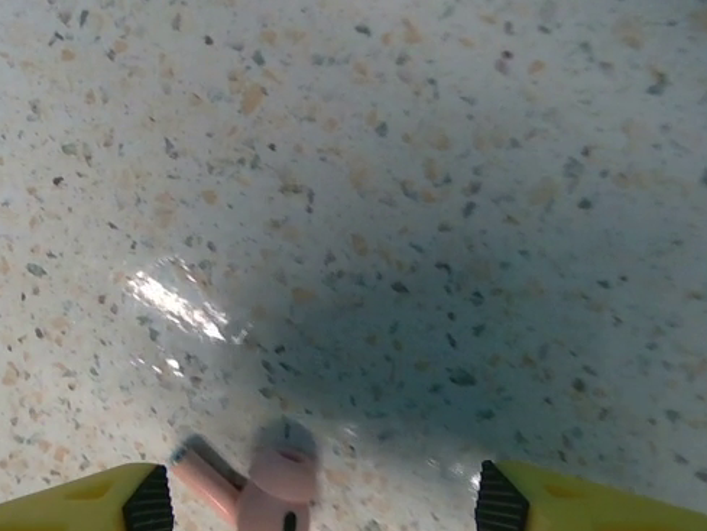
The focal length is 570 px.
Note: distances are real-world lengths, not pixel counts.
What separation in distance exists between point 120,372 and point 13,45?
69 millimetres

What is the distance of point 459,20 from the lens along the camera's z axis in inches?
3.79

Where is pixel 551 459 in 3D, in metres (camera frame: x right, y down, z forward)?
(0.037, 0.036, 0.107)

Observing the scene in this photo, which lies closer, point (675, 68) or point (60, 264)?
point (675, 68)

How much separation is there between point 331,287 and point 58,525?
0.059 m

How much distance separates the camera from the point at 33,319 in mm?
117

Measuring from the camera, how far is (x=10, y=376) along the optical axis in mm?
121

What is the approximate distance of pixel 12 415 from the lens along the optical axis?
122 mm

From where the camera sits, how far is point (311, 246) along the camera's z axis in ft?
0.349

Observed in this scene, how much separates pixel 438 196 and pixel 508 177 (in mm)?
12

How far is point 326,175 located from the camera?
0.104 meters

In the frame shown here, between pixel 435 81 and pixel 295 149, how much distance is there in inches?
1.07

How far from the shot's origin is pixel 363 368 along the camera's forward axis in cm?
10.9

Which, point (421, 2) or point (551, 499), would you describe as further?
point (421, 2)

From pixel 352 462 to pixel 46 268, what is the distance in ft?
0.247

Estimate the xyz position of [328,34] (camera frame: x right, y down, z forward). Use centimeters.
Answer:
(-0.4, -4.0, 10.0)

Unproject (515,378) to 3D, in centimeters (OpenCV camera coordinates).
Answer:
(3.0, 2.1, 10.5)

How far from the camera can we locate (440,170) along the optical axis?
0.101 meters

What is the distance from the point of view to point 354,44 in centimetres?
9.9

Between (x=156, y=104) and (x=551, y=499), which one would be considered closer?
(x=551, y=499)
